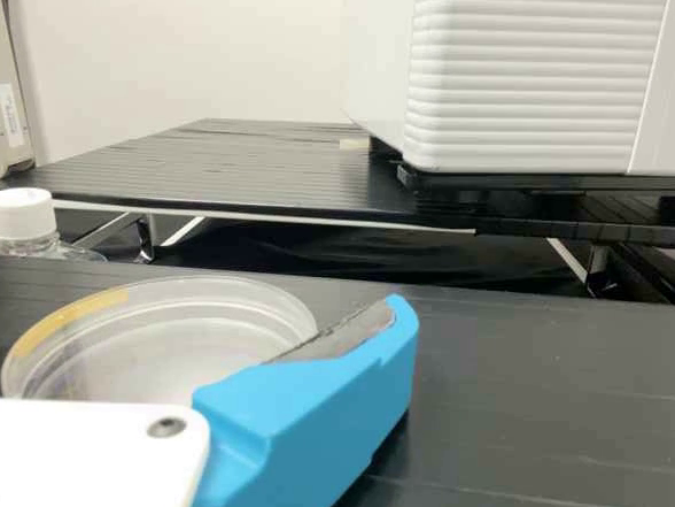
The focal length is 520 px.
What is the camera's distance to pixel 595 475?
14.4 cm

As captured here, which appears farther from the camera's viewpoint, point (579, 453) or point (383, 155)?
point (383, 155)

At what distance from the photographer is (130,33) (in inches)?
39.44

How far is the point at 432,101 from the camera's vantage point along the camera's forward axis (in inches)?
11.93

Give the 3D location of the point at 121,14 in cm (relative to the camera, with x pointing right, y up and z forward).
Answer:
(-41.7, 46.0, 99.0)

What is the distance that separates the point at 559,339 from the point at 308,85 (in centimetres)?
87.4

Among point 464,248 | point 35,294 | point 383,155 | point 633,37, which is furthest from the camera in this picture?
point 464,248

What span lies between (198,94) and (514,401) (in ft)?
3.245

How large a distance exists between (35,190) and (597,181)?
1.302 ft

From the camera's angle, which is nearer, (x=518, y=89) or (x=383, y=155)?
(x=518, y=89)

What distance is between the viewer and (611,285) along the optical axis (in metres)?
0.711

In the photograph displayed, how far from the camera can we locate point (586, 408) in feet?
0.563

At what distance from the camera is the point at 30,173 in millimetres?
488

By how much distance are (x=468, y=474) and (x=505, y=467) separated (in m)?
0.011

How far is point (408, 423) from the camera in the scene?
0.527ft

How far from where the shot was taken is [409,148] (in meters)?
0.337

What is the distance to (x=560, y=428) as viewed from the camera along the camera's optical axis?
163 millimetres

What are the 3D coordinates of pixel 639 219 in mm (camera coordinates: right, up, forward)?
(229, 26, 397)

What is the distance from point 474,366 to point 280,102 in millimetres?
905

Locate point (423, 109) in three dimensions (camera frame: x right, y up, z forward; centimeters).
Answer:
(5.1, 8.6, 31.1)

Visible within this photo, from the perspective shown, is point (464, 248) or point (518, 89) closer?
point (518, 89)

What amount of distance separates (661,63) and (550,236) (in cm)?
13.7

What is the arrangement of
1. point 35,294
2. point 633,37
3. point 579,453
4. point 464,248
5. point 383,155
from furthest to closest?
point 464,248, point 383,155, point 633,37, point 35,294, point 579,453
